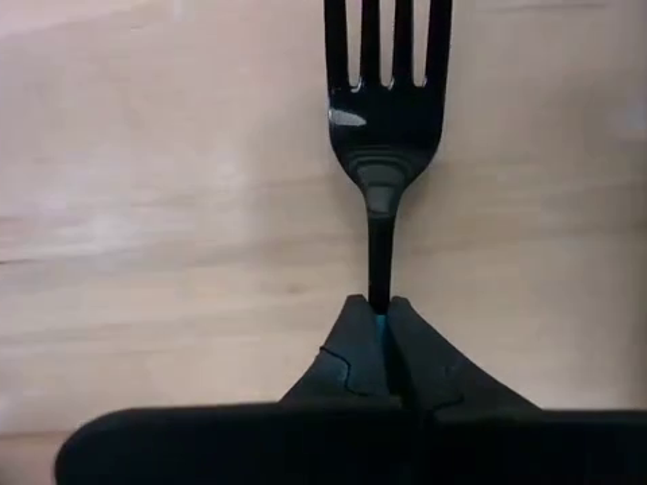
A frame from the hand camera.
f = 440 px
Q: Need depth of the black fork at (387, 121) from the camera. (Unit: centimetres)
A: Around 9.7 centimetres.
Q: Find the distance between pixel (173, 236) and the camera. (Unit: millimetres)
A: 130 millimetres from the camera.
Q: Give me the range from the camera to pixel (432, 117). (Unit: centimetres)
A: Estimated at 9.7 centimetres.
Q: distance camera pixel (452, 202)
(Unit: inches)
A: Close to 4.4 inches.
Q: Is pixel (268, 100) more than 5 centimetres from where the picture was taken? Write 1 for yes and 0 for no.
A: 1
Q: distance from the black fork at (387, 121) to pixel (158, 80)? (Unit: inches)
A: Roughly 2.5 inches.
